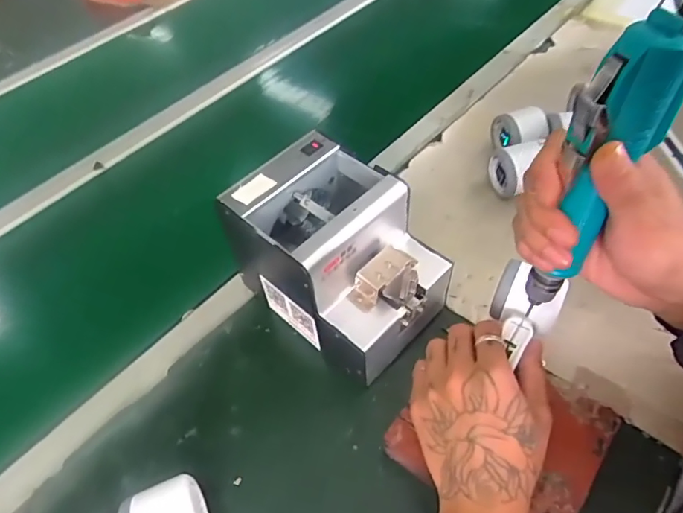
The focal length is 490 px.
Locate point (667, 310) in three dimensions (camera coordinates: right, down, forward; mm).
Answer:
(219, 36, 332)

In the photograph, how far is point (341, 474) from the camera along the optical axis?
0.427m

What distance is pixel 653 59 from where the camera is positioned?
228 millimetres

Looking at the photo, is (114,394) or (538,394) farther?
(114,394)

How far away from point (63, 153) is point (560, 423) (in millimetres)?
985

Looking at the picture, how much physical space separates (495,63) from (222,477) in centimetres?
69.5

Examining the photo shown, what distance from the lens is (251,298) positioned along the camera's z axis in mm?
532

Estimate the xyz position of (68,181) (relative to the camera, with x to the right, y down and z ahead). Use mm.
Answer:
(-383, -106, 691)

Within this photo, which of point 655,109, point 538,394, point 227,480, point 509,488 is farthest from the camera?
point 227,480

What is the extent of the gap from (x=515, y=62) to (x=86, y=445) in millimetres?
770

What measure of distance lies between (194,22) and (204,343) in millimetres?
1291

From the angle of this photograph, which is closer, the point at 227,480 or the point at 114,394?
the point at 227,480

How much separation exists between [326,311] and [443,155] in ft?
1.071

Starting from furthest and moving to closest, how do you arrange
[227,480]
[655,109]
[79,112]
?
[79,112]
[227,480]
[655,109]

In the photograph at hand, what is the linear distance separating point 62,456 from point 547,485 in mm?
412

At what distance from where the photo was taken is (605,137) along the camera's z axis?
0.257 m

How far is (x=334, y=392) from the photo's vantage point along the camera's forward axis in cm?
47.1

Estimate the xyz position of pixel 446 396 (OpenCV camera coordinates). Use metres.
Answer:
(0.075, 0.101, 0.355)

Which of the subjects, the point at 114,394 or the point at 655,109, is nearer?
the point at 655,109

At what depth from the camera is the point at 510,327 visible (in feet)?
1.357

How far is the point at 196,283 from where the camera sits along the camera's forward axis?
0.645 meters

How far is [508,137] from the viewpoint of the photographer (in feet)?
2.069

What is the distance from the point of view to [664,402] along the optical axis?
438 mm
